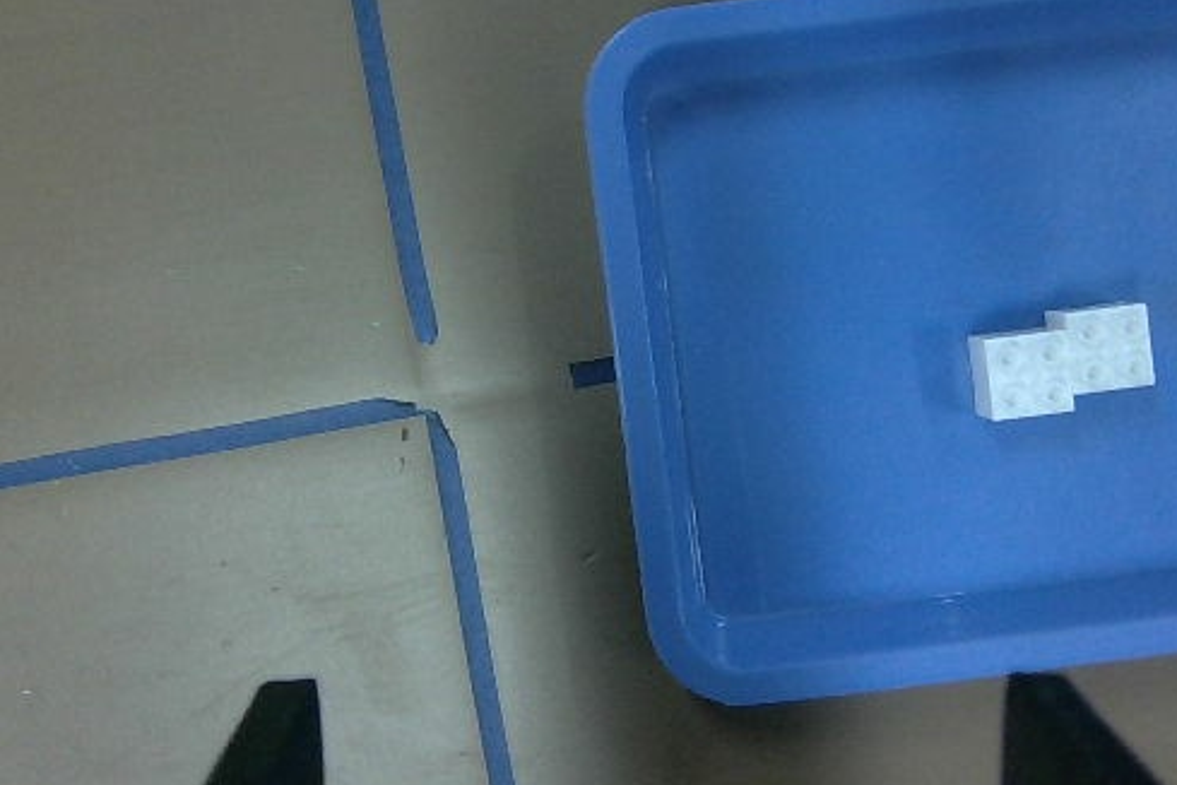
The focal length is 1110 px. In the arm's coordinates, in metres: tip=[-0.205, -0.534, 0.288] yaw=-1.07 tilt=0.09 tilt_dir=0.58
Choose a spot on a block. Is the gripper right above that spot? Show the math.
Block: pixel (1021, 379)
Where the gripper would land: (620, 426)
Error right in the image ~ 0.156 m
Error up in the image ~ 0.016 m
Image right, in the arm's axes = (cos(yaw), sin(yaw)) = (cos(-1.07), sin(-1.07)) = (0.480, -0.877)
Image up, in the arm's axes = (-sin(yaw), cos(yaw)) = (0.877, 0.480)
Move = error right * image right + error up * image up = 0.156 * (0.480, -0.877) + 0.016 * (0.877, 0.480) = (0.089, -0.129) m
Target = tip + move = (-0.205, -0.534) + (0.089, -0.129) = (-0.116, -0.663) m
Length of the move = sqrt(0.089**2 + (-0.129)**2) = 0.157 m
Lined up (within 0.02 m)? 0.157 >= 0.02, so no
